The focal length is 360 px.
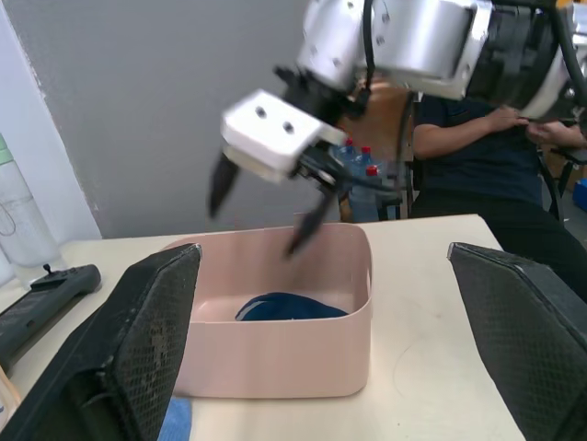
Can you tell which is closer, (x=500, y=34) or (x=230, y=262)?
(x=500, y=34)

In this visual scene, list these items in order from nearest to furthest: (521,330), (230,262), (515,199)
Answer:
1. (521,330)
2. (230,262)
3. (515,199)

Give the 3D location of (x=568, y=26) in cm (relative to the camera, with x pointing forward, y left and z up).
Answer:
(20.4, -15.6, 11.0)

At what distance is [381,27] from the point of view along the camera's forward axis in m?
0.231

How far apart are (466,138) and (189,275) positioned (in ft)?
3.593

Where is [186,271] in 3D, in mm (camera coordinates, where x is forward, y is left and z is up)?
(90, 26, -12)

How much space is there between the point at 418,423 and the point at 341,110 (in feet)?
0.812

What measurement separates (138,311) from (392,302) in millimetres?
382

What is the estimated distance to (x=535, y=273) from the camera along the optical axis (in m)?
0.071

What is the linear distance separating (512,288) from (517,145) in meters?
1.142

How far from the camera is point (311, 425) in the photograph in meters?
0.296

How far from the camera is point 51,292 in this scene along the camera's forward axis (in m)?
0.518

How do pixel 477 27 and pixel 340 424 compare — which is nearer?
pixel 477 27

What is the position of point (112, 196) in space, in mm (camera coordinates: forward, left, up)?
(795, 397, 53)

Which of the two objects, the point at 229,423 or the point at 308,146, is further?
the point at 229,423

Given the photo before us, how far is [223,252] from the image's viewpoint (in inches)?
17.30

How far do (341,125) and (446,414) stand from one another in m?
0.239

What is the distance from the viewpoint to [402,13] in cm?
22.2

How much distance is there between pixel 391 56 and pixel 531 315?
20.6cm

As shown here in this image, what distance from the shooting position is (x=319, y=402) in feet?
1.026

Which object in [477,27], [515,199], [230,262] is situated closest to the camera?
[477,27]

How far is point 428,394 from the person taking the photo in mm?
301

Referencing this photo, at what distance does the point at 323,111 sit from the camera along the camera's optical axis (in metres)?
0.262
